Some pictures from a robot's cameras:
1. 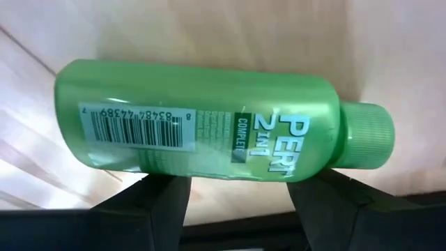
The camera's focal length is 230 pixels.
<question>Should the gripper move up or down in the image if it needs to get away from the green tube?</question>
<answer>down</answer>
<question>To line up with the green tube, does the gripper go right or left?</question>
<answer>left</answer>
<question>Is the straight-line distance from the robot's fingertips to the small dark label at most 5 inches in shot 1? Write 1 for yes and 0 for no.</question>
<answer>1</answer>
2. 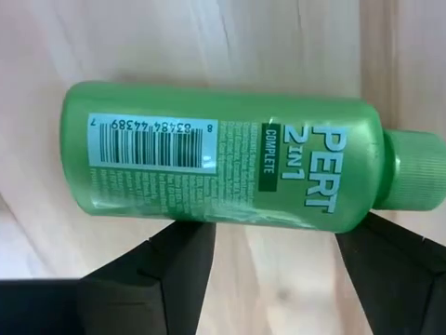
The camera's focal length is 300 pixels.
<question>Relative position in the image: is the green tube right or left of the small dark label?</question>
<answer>left</answer>
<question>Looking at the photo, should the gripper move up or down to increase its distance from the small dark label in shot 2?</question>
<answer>down</answer>
